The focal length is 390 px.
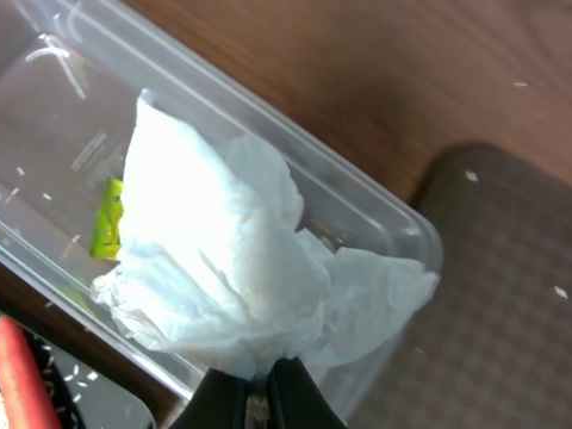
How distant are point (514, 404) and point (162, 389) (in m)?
0.245

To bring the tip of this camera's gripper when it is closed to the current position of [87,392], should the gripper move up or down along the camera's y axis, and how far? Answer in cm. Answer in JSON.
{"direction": "down", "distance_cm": 8.4}

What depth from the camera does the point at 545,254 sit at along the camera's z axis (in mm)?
305

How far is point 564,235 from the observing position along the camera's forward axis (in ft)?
1.015

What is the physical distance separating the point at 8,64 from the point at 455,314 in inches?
15.04

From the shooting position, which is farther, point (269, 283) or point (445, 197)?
point (445, 197)

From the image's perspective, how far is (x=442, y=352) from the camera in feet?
0.923

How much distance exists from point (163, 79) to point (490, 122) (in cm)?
25.8

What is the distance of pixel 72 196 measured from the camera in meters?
0.268

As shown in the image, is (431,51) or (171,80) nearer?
(171,80)

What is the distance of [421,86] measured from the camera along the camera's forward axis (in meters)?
0.317

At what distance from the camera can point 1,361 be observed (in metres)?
0.226

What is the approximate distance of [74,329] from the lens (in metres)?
0.251

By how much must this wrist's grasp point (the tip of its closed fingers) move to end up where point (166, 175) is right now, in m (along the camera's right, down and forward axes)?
(-0.031, -0.046, 0.029)

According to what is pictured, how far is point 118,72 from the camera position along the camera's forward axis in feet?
0.944

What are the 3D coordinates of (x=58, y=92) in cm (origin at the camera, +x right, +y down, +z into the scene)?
(-17.2, -9.3, 27.9)

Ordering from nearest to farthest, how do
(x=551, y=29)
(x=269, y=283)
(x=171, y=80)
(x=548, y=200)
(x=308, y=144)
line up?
(x=269, y=283) < (x=308, y=144) < (x=171, y=80) < (x=548, y=200) < (x=551, y=29)

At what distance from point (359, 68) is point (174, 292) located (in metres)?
0.261

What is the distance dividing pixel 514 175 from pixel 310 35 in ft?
0.636

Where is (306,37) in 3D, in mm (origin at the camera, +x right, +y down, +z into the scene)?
(16, -142, 312)

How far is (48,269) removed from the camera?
25.6cm

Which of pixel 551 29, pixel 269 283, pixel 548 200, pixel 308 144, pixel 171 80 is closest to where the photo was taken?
pixel 269 283

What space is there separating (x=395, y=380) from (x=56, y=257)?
0.251 m

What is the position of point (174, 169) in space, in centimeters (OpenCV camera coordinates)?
(-3.6, -1.5, 12.3)

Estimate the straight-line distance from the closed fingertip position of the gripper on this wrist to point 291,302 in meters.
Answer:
0.023

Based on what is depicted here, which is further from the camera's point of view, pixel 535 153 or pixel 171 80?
pixel 535 153

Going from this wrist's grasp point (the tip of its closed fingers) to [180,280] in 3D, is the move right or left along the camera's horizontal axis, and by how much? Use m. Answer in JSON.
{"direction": "left", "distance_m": 0.023}
